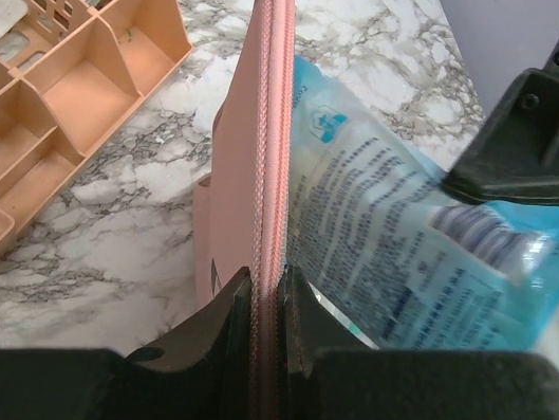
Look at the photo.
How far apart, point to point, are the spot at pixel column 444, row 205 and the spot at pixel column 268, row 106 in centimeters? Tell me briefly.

That's roughly 6.5 cm.

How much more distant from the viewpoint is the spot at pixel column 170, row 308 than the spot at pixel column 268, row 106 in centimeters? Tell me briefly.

Roughly 25.8 cm farther from the camera.

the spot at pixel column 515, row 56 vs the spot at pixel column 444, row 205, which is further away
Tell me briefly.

Looks like the spot at pixel column 515, row 56.

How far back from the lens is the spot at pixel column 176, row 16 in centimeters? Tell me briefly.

Close to 39.9 cm.

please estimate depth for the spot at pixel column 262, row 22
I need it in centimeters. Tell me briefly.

14.4 cm, roughly.

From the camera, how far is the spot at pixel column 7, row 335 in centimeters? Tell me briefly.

Looks like 32.1 cm.

